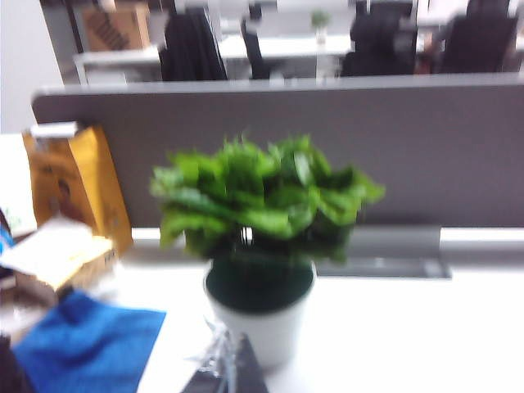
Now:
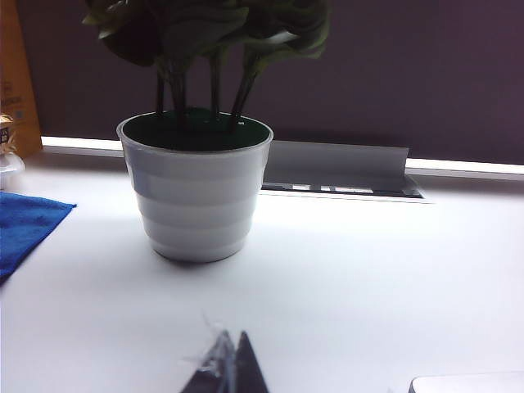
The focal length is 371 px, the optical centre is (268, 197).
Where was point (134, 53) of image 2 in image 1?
[213, 255]
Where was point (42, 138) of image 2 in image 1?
[132, 231]
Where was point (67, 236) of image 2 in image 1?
[168, 345]
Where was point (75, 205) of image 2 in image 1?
[166, 313]
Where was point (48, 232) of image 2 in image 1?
[154, 342]
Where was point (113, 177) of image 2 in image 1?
[190, 270]
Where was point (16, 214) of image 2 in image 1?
[130, 326]
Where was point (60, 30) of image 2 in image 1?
[140, 156]
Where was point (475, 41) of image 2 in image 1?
[499, 132]
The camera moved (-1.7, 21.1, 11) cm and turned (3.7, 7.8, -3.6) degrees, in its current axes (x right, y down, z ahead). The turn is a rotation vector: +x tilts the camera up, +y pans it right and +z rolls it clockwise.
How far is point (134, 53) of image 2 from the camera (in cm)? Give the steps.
In image 1: (213, 255)
Lens distortion: small
With the camera's turn undone = (213, 255) rotated by (-3.7, -7.8, 3.6) degrees = (154, 277)
Shift in y = 277 - 53 = 224 px
Pixels from centre = 277 - 197 = 80 px
Depth = (focal length * move down - pixels from centre * move ahead) / shift = (371 * 21.1 - 80 * 11) / 224 = (7828.1 - 880) / 224 = 6948.1 / 224 = 31.0 cm
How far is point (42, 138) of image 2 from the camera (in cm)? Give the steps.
In image 1: (132, 231)
Lens distortion: small
With the camera's turn undone = (132, 231) rotated by (-3.7, -7.8, 3.6) degrees = (67, 247)
Shift in y = 247 - 138 = 109 px
Pixels from centre = 247 - 197 = 50 px
Depth = (focal length * move down - pixels from centre * move ahead) / shift = (371 * 21.1 - 50 * 11) / 109 = (7828.1 - 550) / 109 = 7278.1 / 109 = 66.8 cm
